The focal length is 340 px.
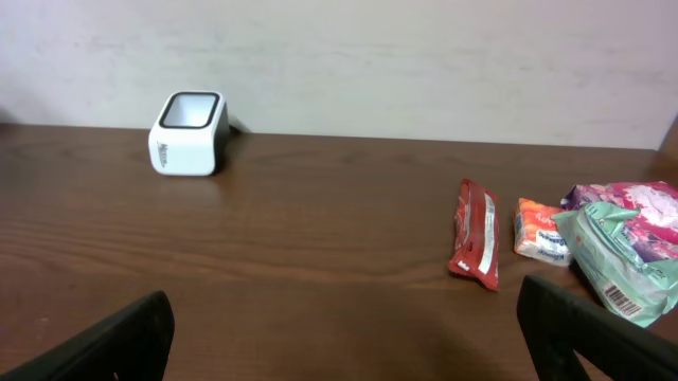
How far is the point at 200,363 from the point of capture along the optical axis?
0.252 metres

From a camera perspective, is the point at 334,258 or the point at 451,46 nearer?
the point at 334,258

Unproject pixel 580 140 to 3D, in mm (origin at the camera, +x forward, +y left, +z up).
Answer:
(609, -436, 87)

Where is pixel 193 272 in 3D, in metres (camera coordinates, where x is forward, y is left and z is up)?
(0.329, 0.137, -0.080)

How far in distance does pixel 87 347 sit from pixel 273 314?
0.782 feet

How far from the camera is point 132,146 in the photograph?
556mm

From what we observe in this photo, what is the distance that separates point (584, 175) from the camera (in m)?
0.523

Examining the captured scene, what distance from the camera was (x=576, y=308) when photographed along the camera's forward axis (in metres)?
0.072

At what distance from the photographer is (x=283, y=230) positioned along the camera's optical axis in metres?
0.388

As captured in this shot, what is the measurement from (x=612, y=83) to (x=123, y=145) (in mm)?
806

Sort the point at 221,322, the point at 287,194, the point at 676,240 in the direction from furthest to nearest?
the point at 287,194 > the point at 676,240 > the point at 221,322

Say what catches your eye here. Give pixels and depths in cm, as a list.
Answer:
- green packet (609,259): 28.8 cm
- pink packet (625,198): 35.7 cm
- red packet (477,233): 35.3 cm
- small orange packet (542,230): 35.7 cm

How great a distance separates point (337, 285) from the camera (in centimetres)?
32.1

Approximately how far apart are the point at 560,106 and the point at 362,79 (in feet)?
1.116

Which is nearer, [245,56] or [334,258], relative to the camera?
[334,258]

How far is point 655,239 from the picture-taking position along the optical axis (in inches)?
12.03

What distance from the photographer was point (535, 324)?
0.083 metres

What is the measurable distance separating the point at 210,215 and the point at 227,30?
0.304 m
